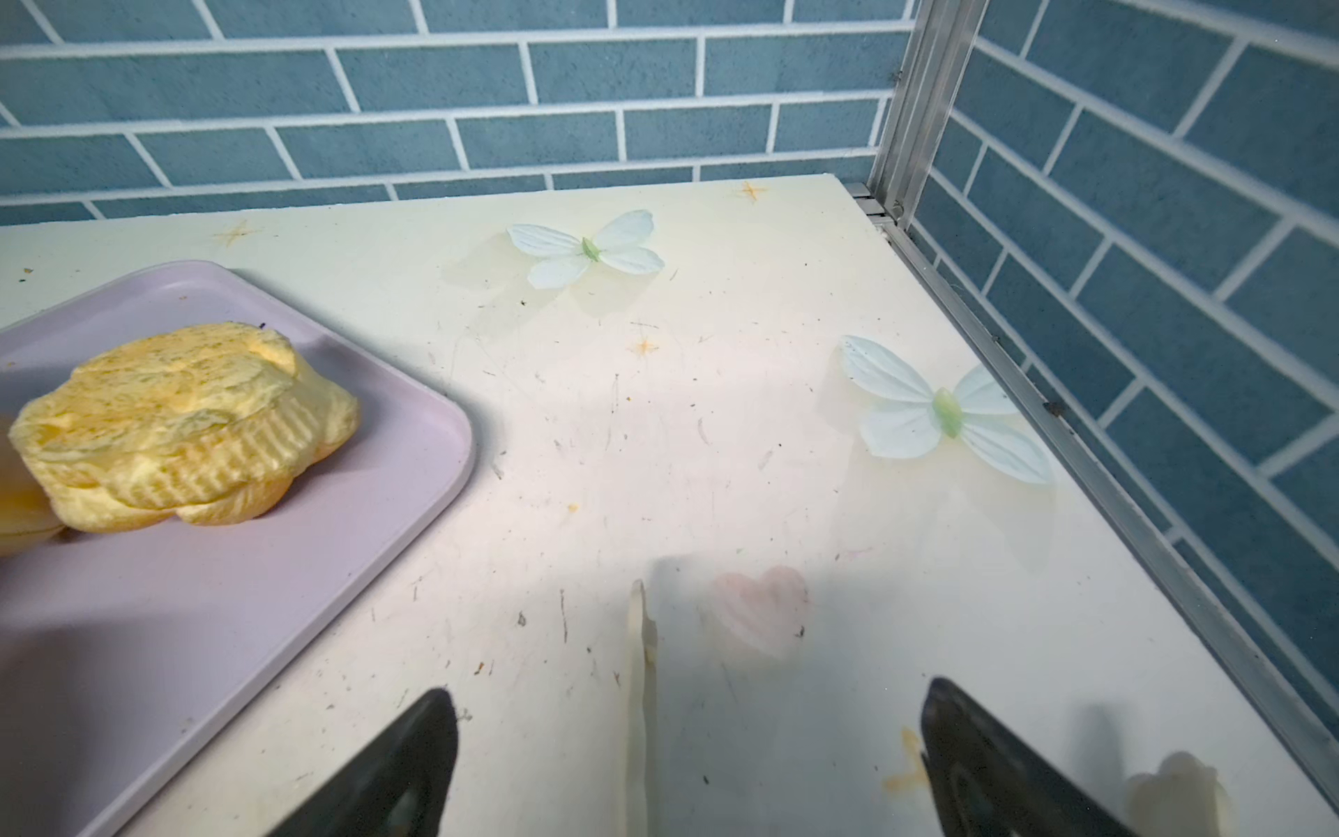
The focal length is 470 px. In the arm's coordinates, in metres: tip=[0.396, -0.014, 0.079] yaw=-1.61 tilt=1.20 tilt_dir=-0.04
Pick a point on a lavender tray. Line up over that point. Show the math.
Lavender tray: pixel (150, 623)
Going straight down, the gripper lands at: (676, 770)
Error right in the picture: about -0.184 m
Error up in the picture: about 0.042 m
Picture right, in the arm's axes = (cos(yaw), sin(yaw)) = (cos(-1.61), sin(-1.61)) = (-0.039, -0.999)
Picture up, in the arm's axes = (-sin(yaw), cos(yaw)) = (0.999, -0.039)
Move = error right * picture right + error up * picture up = -0.184 * (-0.039, -0.999) + 0.042 * (0.999, -0.039) = (0.049, 0.182) m
Goal = tip + move = (0.396, -0.014) + (0.049, 0.182) = (0.445, 0.168) m
Length of the move = sqrt(0.049^2 + 0.182^2) = 0.188 m
Lined up before moving (within 0.02 m)? 0.188 >= 0.02, so no
